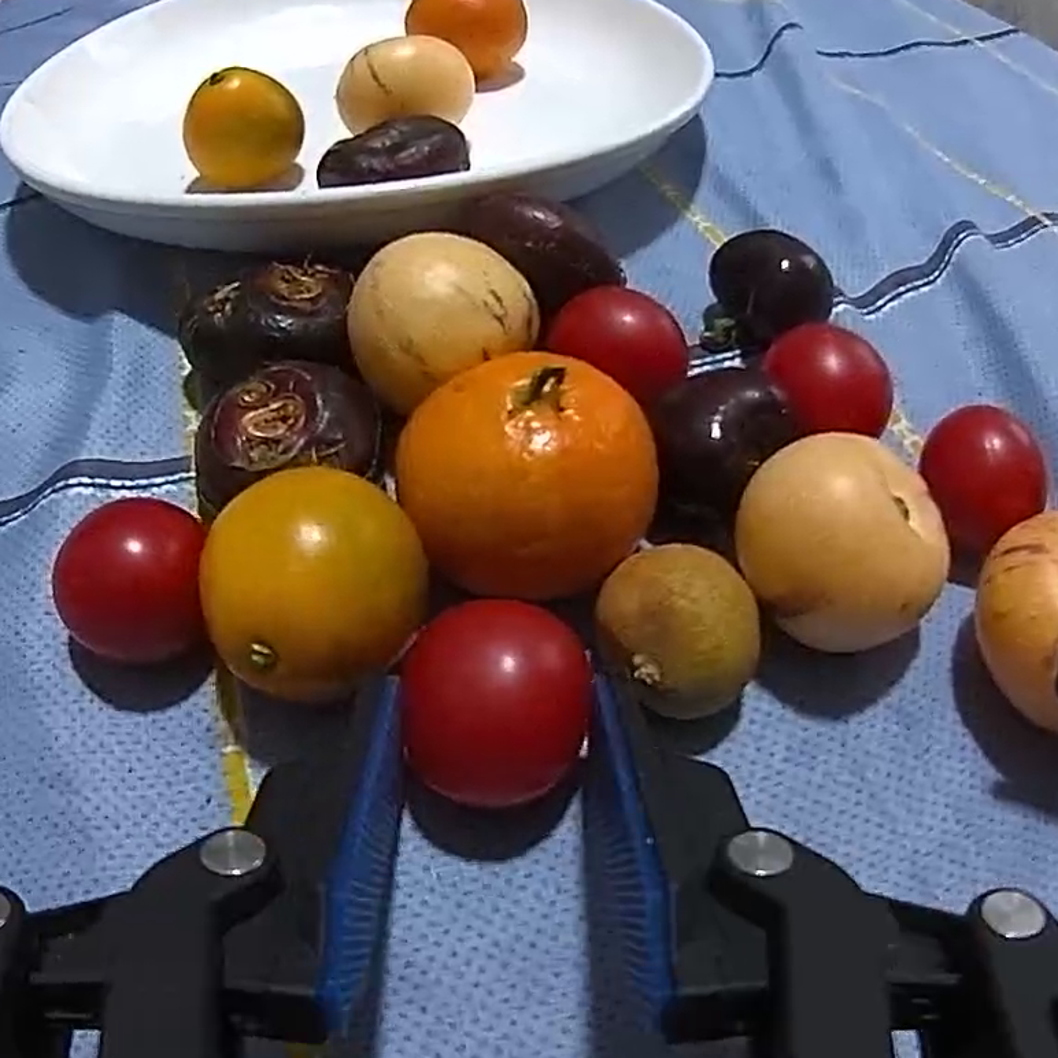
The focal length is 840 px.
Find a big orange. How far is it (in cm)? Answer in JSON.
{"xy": [531, 459], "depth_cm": 13.2}
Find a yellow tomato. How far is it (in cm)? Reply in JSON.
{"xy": [310, 565], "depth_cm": 12.1}
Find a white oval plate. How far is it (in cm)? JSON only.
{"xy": [614, 70], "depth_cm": 29.9}
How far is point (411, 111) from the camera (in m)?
0.233
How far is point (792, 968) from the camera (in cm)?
6.2
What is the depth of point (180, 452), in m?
0.182
